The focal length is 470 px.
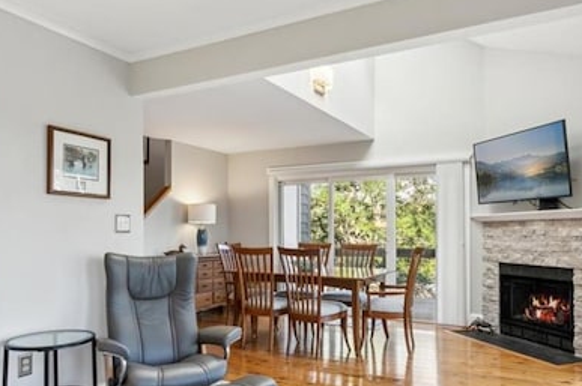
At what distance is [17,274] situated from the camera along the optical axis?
2622mm

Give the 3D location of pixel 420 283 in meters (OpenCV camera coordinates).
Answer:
(1.70, 1.20, 6.04)

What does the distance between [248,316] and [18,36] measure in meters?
3.25

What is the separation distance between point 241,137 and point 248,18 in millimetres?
3240

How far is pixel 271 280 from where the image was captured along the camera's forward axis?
14.5 feet

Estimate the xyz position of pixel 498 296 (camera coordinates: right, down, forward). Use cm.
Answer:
(240, 121, 529)

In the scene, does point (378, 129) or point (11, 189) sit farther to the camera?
point (378, 129)

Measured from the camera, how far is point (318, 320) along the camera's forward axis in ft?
13.8

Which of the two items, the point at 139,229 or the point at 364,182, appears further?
the point at 364,182

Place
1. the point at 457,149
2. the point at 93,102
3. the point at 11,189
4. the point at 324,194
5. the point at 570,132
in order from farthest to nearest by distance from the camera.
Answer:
the point at 324,194
the point at 457,149
the point at 570,132
the point at 93,102
the point at 11,189

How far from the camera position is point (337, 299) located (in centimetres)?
503

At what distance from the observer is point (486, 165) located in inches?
210

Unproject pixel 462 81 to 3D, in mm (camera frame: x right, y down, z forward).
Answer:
(2113, -1348, 5888)

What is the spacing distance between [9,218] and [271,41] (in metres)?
1.81

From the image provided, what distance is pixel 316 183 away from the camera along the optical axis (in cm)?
699

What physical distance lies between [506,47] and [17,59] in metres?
4.93

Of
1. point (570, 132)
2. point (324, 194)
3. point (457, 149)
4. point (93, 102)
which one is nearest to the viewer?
point (93, 102)

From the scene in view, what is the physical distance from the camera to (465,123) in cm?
585

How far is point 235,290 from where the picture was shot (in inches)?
192

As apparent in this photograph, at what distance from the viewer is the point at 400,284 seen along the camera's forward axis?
20.1 ft

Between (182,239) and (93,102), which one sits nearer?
(93,102)

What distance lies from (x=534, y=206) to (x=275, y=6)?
3766 millimetres

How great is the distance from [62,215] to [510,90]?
4912mm
